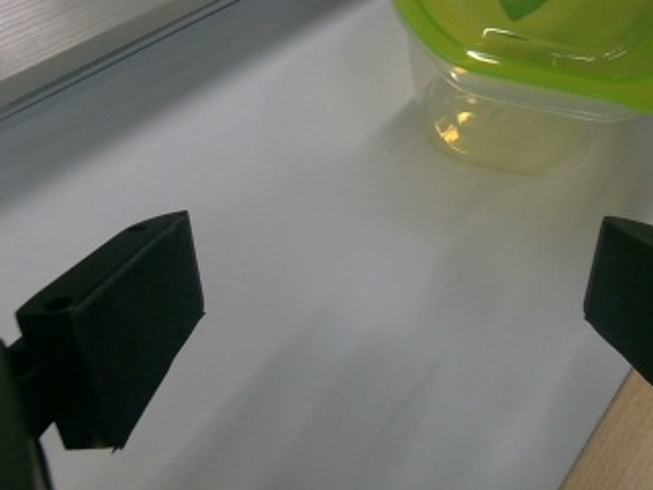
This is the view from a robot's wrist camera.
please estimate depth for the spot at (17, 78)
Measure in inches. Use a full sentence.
The scene depth at the spot at (17, 78) is 7.3 inches.
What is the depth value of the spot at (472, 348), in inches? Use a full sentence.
Seen from the camera, the spot at (472, 348) lies at a depth of 5.3 inches.
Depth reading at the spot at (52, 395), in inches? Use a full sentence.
Seen from the camera, the spot at (52, 395) lies at a depth of 2.8 inches.
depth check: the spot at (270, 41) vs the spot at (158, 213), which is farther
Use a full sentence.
Depth comparison of the spot at (270, 41) and the spot at (158, 213): the farther is the spot at (270, 41).
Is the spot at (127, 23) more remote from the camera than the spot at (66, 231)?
Yes.
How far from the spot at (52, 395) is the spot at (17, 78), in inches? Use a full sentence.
The actual distance between the spot at (17, 78) and the spot at (52, 395) is close to 6.5 inches.
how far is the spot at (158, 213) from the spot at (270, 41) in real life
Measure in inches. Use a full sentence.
The real-world distance between the spot at (270, 41) and the spot at (158, 213) is approximately 4.2 inches.
